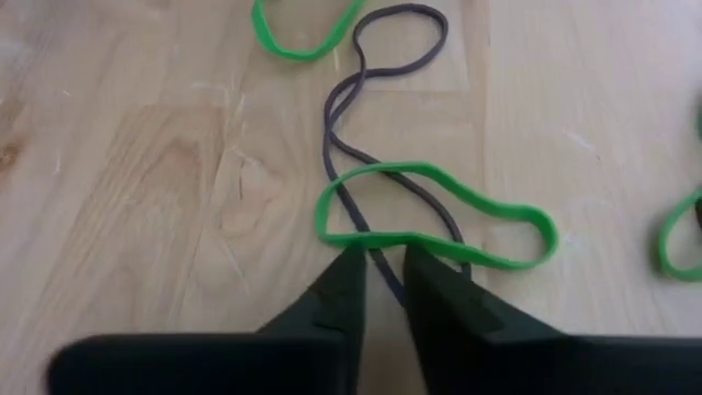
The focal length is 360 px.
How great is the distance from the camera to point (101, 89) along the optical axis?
0.14 metres

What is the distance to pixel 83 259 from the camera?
10.7cm

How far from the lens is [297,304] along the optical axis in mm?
68

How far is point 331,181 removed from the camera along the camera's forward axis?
4.35 inches

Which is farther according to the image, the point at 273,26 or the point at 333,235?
the point at 273,26

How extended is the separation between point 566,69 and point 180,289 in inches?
5.78

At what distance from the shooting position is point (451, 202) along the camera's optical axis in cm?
10.6

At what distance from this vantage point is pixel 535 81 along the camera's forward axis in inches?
4.87

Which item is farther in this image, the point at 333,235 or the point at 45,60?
the point at 45,60

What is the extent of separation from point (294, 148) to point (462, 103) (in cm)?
5.8

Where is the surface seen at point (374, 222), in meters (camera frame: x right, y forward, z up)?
(0.006, 0.105, -0.007)

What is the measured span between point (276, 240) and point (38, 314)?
0.07 m

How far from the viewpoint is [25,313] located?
0.333 ft

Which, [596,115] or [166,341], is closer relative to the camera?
[166,341]

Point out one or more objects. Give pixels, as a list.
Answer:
- green band (440, 209)
- dark band (363, 76)

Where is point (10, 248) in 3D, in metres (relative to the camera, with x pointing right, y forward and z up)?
(-0.106, 0.110, -0.015)

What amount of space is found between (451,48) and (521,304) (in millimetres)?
94

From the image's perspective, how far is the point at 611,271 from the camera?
3.72 inches
